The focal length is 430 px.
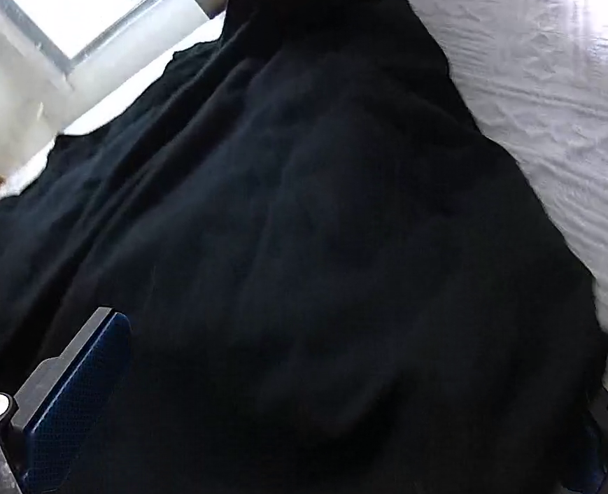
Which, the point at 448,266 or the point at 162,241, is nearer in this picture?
the point at 448,266

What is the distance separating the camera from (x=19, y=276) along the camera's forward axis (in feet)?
0.863

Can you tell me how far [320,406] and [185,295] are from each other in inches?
2.91

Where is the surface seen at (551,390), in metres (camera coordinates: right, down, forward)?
(0.060, 0.037, 0.089)

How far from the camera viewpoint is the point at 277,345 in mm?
133

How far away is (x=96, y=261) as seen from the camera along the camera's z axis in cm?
21.1

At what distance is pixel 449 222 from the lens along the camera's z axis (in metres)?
0.129

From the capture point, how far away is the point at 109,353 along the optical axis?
102mm

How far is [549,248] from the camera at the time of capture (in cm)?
11.1

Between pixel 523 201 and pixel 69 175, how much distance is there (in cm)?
34.2

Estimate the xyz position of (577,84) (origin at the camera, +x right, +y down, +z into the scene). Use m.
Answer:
(0.107, -0.060, 0.134)

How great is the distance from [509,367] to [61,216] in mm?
296

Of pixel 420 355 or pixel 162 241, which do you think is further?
pixel 162 241

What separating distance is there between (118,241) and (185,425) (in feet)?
0.363

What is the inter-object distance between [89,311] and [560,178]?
0.688ft

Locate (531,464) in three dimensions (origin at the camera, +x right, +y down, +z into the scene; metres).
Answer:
(0.053, 0.054, 0.083)

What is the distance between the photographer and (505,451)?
8.8 centimetres

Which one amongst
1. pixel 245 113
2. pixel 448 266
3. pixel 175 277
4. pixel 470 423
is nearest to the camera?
pixel 470 423

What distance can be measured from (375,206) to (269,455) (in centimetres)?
8.6

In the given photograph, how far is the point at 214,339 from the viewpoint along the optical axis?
14.6 centimetres

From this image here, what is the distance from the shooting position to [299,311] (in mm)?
135

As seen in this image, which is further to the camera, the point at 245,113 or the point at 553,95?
the point at 245,113

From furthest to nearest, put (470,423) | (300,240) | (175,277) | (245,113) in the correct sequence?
1. (245,113)
2. (175,277)
3. (300,240)
4. (470,423)
